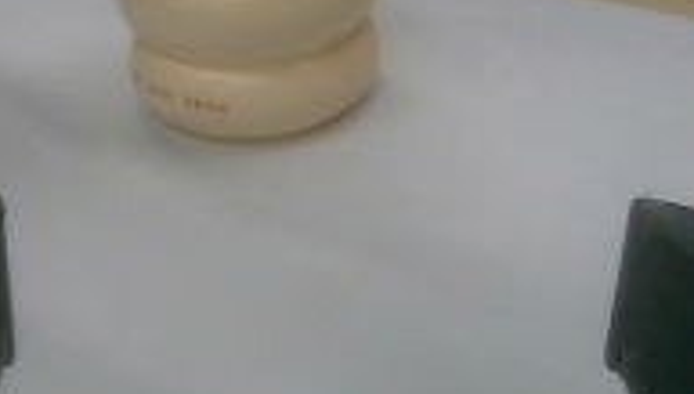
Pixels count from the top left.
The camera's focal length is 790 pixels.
The offset in depth of the surface at (37,48) relative to the surface at (511,345) is 14.3 centimeters.
The vector from the surface at (645,164) to the surface at (366,384) has a length of 14.4 centimeters.
Comparing the surface at (225,1) with the surface at (590,56), the object at greater depth is the surface at (590,56).
